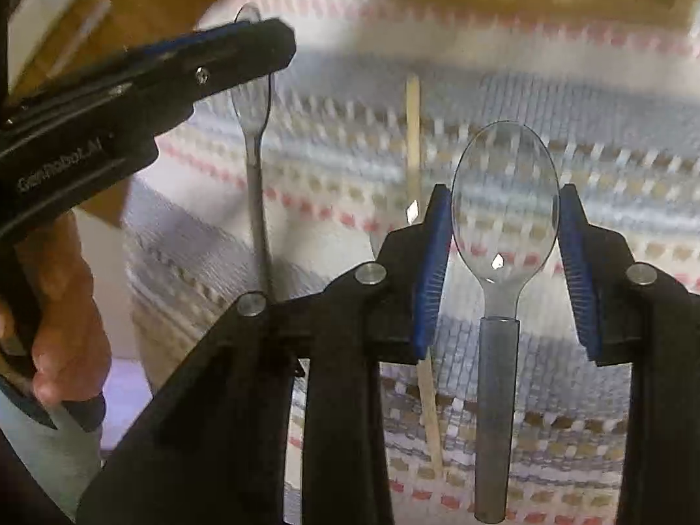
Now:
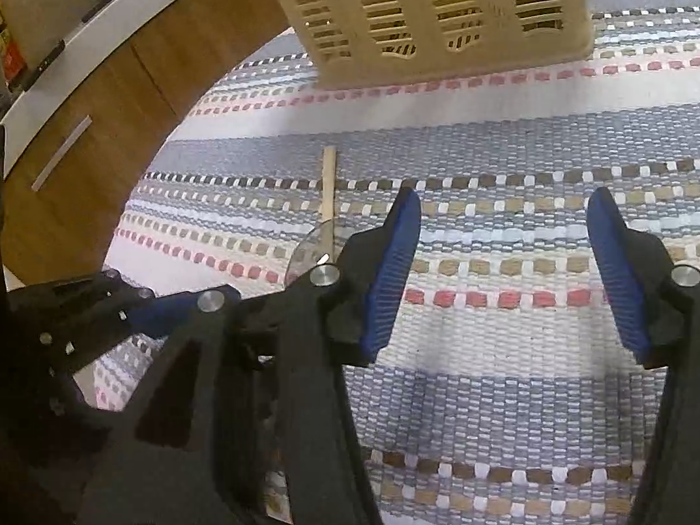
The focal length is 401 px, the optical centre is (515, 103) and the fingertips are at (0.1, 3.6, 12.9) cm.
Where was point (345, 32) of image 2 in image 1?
out of view
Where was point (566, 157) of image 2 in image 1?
[661, 142]
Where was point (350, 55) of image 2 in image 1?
out of view
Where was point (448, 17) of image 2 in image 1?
out of view
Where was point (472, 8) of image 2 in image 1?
out of view
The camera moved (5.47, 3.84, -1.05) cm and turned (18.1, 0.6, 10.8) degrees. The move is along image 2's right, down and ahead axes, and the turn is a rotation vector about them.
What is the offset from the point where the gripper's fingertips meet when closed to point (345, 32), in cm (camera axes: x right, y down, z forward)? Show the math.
Same point in image 1: out of view, so can't triangulate
Estimated depth ~ 23.2 cm
Right of the camera ~ -10.6 cm
Down from the camera ~ -4.4 cm
Offset = (right, down, depth) - fingertips = (-10.6, -4.4, 23.2) - (0.1, 3.6, 12.9) = (-10.7, -8.0, 10.3) cm
Would the fingertips close on that exact spot? no
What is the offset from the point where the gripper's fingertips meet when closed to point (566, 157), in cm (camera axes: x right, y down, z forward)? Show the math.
Same point in image 1: (661, 142)
Lens distortion: small
Corrected for the turn = (661, 142) rotated by (-18.1, -0.6, -10.8) degrees = (684, 246)
Disparity in x = 684 - 566 = 118 px
Pixels from centre = 684 - 515 = 169 px
Depth = (focal length * move right - pixels from centre * move ahead) / disparity = (401 * 5.47 - 169 * (-1.05)) / 118 = (2193.47 - (-177.45)) / 118 = 2370.92 / 118 = 20.1 cm
Right of the camera = (x - centre x) * depth / focal length = (566 - 515) * 20.1 / 401 = 2.6 cm
Down from the camera = (y - centre y) * depth / focal length = (157 - 103) * 20.1 / 401 = 2.7 cm
Offset = (right, down, depth) - fingertips = (2.6, 2.7, 20.1) - (0.1, 3.6, 12.9) = (2.5, -0.9, 7.2) cm
Would the fingertips close on that exact spot? no
